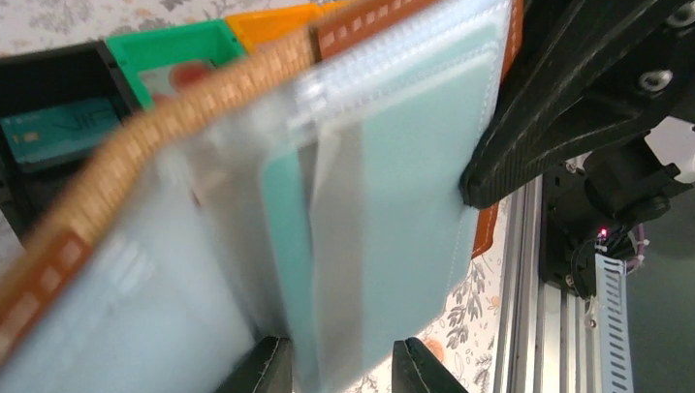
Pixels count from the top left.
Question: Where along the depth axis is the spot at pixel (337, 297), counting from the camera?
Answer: Approximately 9.6 cm.

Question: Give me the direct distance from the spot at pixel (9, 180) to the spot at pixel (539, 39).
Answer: It's about 36.7 cm.

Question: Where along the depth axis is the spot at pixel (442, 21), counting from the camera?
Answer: About 7.5 cm.

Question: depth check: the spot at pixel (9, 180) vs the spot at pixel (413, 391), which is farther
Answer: The spot at pixel (9, 180).

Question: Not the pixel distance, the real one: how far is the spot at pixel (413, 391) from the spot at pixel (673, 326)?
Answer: ~59.4 cm

